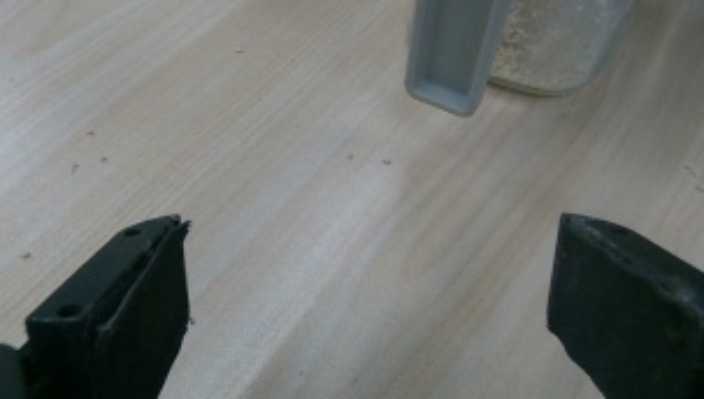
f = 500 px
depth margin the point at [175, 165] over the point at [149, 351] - 9 centimeters.
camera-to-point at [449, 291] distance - 14 centimeters.
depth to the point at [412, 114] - 18 centimeters.
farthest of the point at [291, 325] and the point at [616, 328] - The point at [291, 325].
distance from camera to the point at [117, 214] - 15 centimeters.
